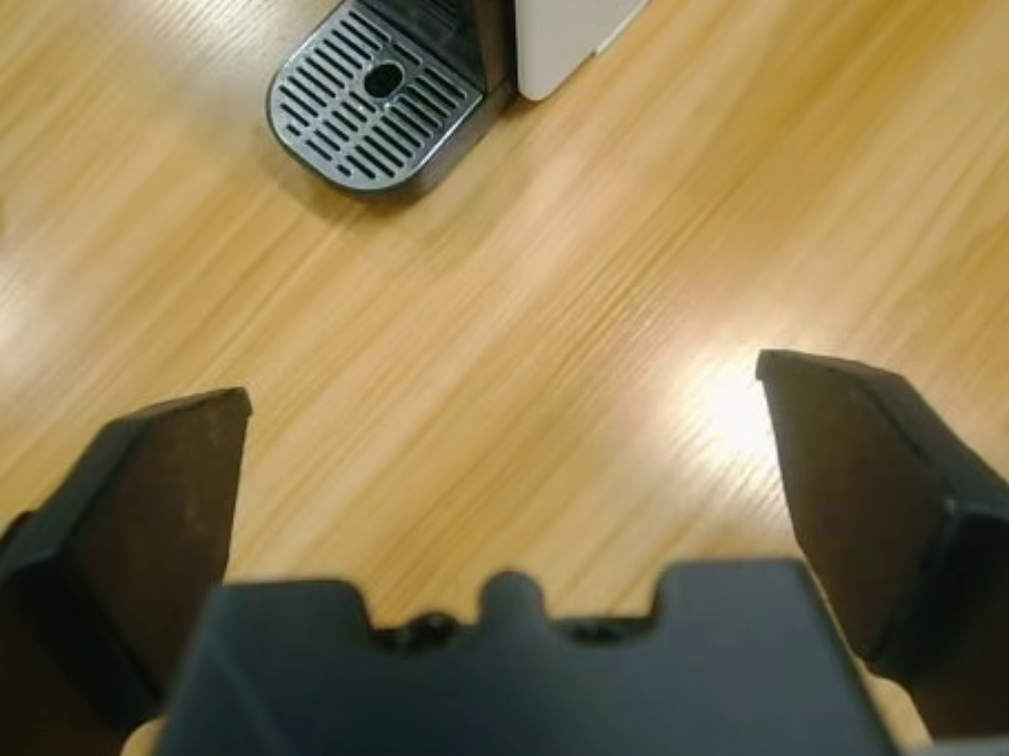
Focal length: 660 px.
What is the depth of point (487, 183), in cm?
31.2
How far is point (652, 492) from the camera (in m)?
0.29
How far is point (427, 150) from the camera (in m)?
0.29
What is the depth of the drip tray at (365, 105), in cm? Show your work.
Physical size ≈ 8.6 cm
Edges: (294, 54), (445, 165)
Size in pixels = √((445 - 294)² + (165 - 54)²) = 187 px
Distance from the camera = focal length · physical size / size in pixels = 660 · 8.6 / 187 = 30.4 cm
